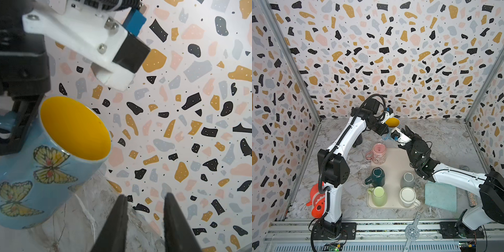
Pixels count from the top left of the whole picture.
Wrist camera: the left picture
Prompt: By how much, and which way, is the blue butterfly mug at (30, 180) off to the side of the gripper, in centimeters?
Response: 9.7cm left

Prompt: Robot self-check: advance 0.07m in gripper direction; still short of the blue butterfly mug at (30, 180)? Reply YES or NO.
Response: NO

